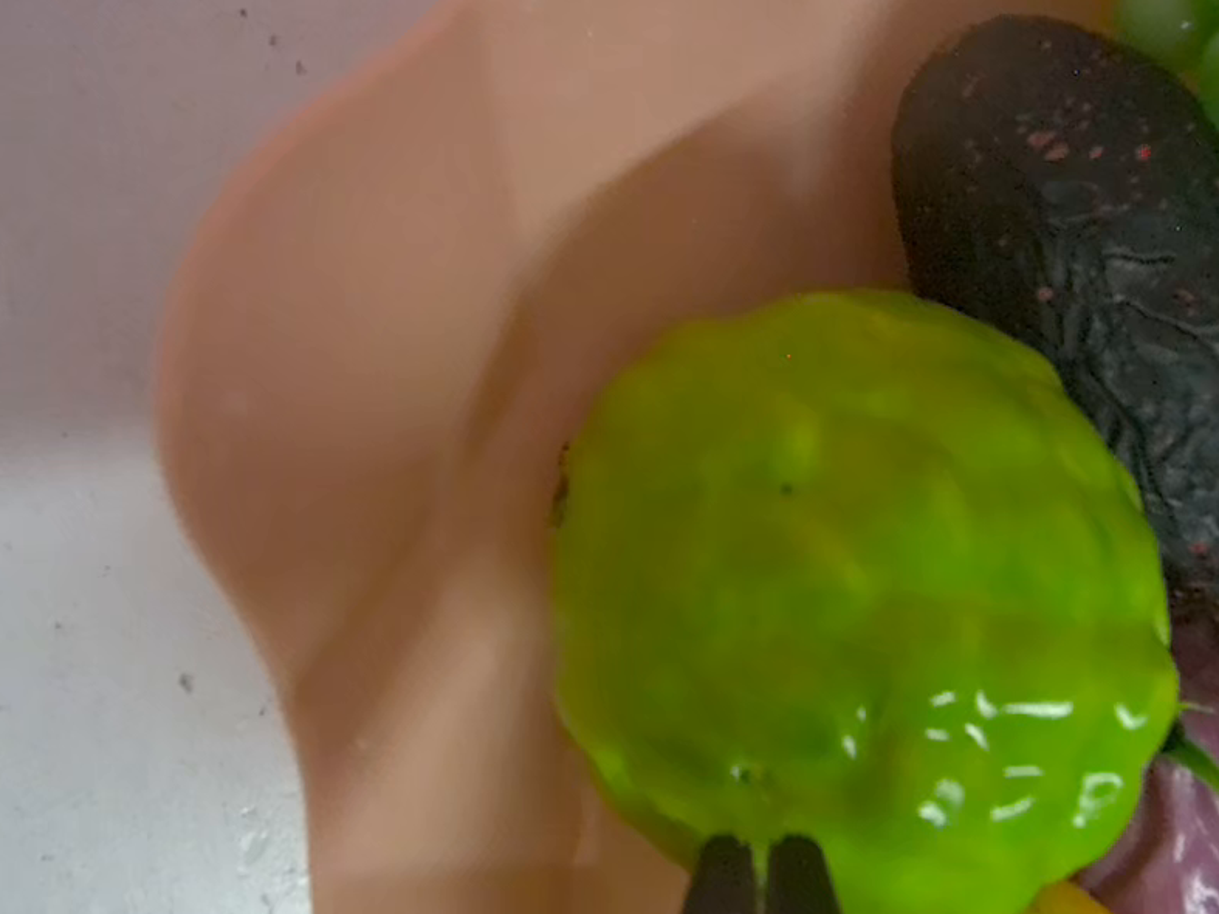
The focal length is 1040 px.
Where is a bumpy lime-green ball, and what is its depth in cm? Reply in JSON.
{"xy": [860, 578], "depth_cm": 10.6}
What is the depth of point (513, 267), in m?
0.130
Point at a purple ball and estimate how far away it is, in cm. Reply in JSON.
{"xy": [1212, 876], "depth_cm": 14.4}
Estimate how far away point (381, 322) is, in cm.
11.0
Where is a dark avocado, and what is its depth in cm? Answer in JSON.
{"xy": [1088, 223], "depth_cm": 14.0}
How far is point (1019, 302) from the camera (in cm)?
14.5
